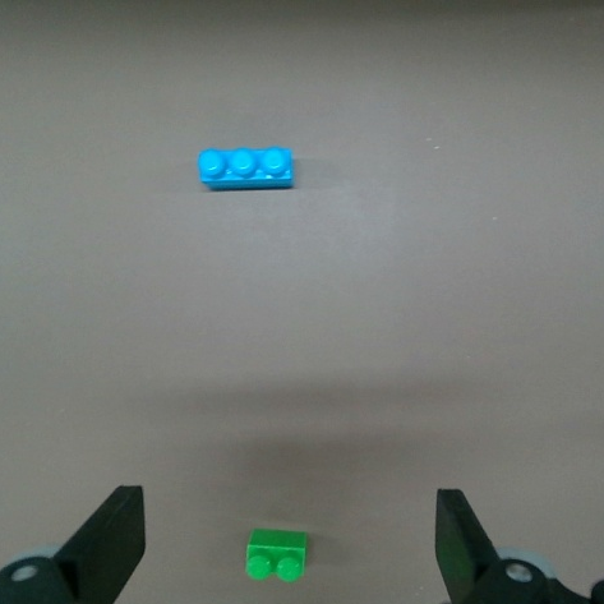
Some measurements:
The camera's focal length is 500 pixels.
if the fingers only open to 3.3 inches, is the green brick at column 275, row 549 narrow enough for them? Answer yes or no.
Yes.
For reaching the green brick at column 275, row 549, does the longer blue block at column 226, row 169 go up or down in the picture?
Down.
Is the longer blue block at column 226, row 169 wider than a width of 0.8 inches? Answer yes or no.
Yes.
